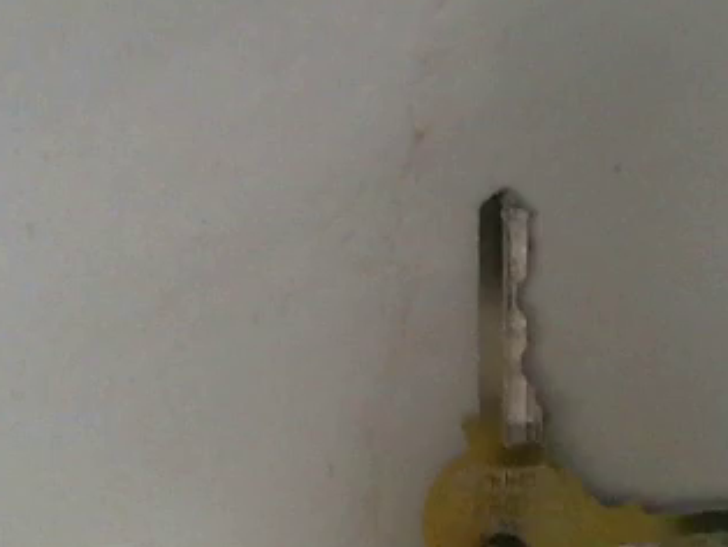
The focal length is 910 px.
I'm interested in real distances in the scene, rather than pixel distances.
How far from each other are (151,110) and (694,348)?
0.057 m

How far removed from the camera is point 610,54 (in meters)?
0.080

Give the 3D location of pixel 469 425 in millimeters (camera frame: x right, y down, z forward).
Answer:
(11, 15, 89)

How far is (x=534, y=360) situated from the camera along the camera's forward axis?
87mm

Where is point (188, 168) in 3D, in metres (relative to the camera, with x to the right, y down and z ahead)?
(-0.017, -0.010, 0.092)

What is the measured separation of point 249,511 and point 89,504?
0.020 meters

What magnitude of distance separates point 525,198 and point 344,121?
1.8cm

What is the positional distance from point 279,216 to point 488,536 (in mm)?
38

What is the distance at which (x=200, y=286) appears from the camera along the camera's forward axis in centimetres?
9.5

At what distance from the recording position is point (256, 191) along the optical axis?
91 millimetres

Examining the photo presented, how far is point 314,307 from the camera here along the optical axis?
92 mm

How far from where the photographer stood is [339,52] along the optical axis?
0.086 m

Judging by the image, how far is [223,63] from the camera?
0.293 feet

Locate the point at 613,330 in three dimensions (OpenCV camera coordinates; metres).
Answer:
(0.024, 0.005, 0.084)

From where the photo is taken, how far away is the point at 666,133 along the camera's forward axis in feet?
0.262

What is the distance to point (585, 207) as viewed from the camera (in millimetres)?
83

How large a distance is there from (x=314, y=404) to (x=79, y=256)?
0.095 ft

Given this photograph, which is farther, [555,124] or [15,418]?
[15,418]
